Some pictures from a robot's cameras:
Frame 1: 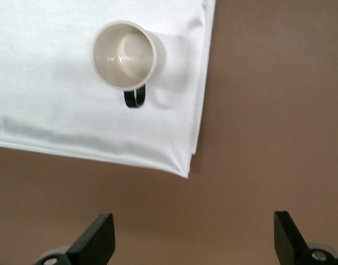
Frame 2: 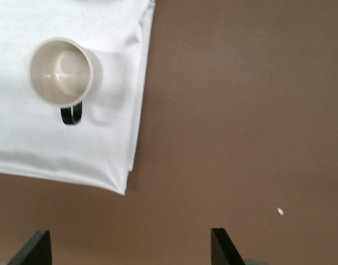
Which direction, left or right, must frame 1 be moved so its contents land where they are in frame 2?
left
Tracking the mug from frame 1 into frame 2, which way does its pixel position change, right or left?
left
